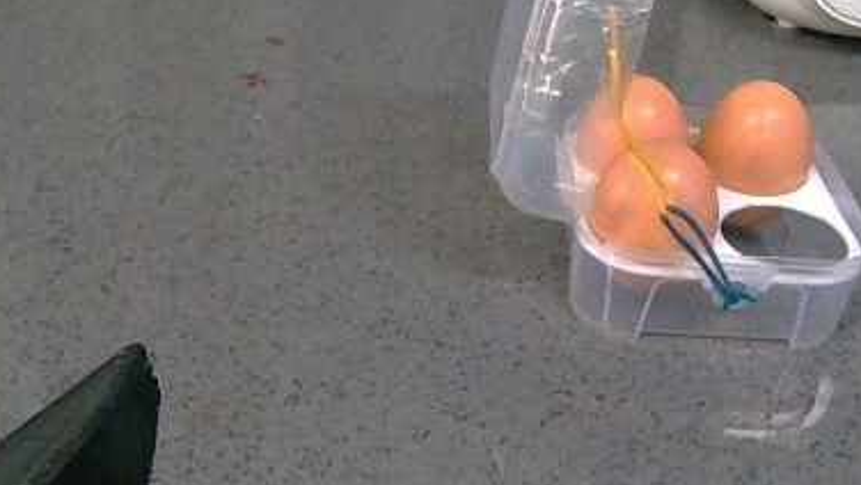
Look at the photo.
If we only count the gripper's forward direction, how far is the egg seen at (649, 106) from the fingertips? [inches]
Approximately 8.6 in
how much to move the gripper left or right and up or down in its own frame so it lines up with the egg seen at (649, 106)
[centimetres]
Right: 6.3 cm; down: 6.9 cm
